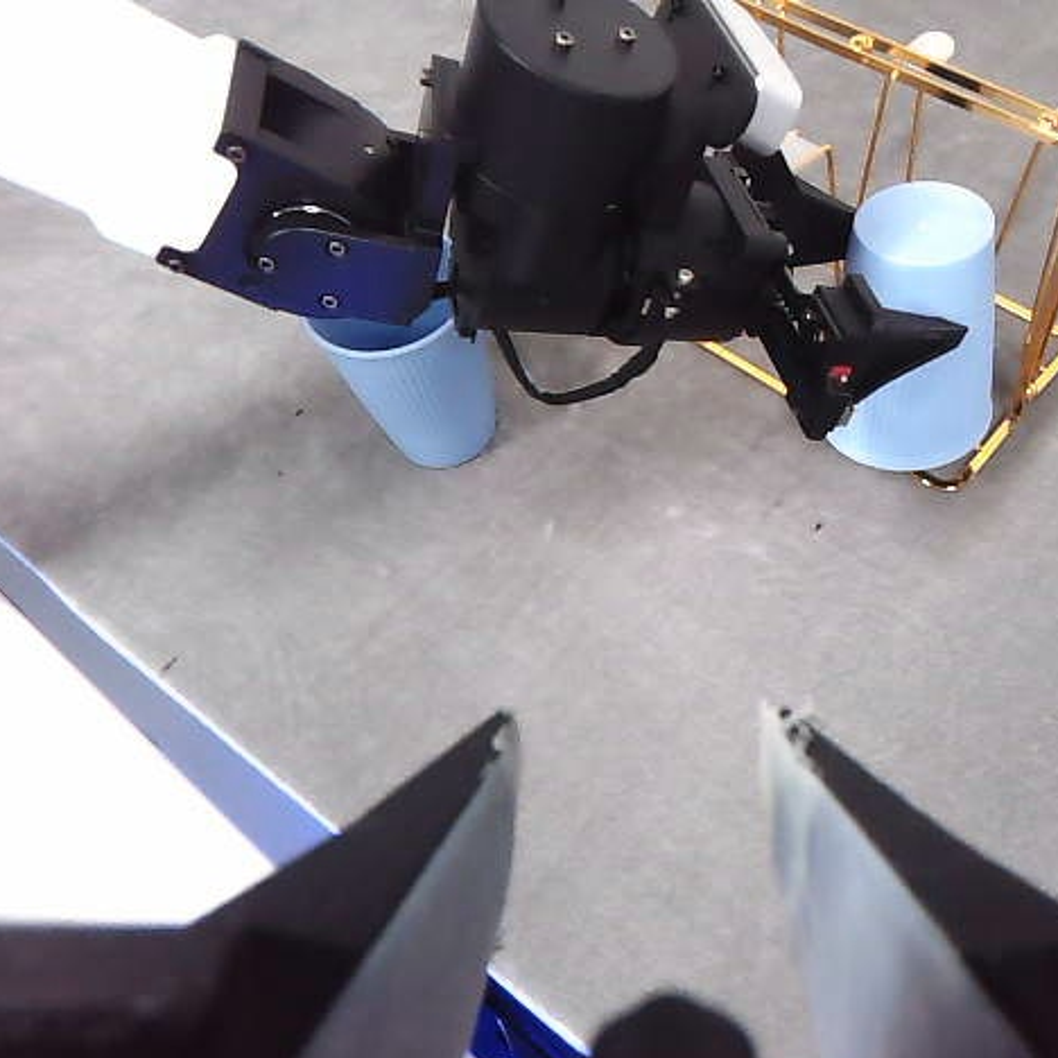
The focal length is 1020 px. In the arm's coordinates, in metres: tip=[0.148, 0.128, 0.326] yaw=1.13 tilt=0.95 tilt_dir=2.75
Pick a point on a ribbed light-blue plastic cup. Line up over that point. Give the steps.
Ribbed light-blue plastic cup: at (923, 236)
Going straight down, the gripper lands at: (692, 1037)
Offset right in the image: about 0.095 m
Offset up in the image: about 0.270 m
Image right, in the arm's axes = (cos(yaw), sin(yaw)) = (cos(1.13), sin(1.13)) = (0.427, 0.904)
Image up, in the arm's axes = (-sin(yaw), cos(yaw)) = (-0.904, 0.427)
Move = offset right * image right + offset up * image up = 0.095 * (0.427, 0.904) + 0.270 * (-0.904, 0.427) = (-0.204, 0.201) m
Target = tip + move = (0.148, 0.128) + (-0.204, 0.201) = (-0.056, 0.329) m
Length of the move = sqrt((-0.204)^2 + 0.201^2) = 0.286 m
Already lined up (within 0.02 m)? 0.286 >= 0.02, so no
